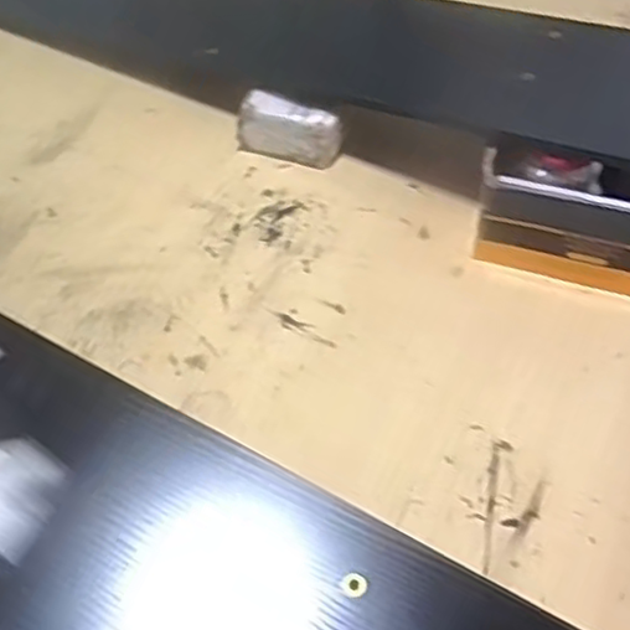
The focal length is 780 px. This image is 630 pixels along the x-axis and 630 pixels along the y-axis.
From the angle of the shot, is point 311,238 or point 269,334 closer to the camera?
point 269,334

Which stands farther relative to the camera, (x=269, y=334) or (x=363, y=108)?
(x=363, y=108)

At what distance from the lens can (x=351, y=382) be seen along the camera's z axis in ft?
2.26

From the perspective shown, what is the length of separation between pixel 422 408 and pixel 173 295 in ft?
0.83

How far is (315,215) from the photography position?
0.81 m

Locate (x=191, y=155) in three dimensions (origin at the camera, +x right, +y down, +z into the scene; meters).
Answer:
(-0.137, -0.177, 0.856)

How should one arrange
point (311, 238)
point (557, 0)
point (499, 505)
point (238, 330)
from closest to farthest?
1. point (499, 505)
2. point (238, 330)
3. point (311, 238)
4. point (557, 0)

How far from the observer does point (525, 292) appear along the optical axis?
766 millimetres

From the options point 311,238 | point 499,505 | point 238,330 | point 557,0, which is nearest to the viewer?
point 499,505

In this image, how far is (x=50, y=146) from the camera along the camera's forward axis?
2.821ft

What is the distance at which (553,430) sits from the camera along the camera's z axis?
2.198 ft

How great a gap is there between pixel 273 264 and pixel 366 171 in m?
0.17

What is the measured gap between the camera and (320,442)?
0.65 meters

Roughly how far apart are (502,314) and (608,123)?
0.23 metres

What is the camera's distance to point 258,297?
0.74m

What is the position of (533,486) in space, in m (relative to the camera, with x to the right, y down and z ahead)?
(0.171, 0.134, 0.636)

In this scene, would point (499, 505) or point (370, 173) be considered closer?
point (499, 505)

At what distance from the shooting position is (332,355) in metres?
0.71

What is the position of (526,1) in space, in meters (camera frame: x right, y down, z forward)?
(0.302, -0.447, 1.099)

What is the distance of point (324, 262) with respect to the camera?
0.77 meters

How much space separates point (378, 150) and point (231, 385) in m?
0.34

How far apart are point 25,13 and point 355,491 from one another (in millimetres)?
801

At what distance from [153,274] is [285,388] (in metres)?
0.18
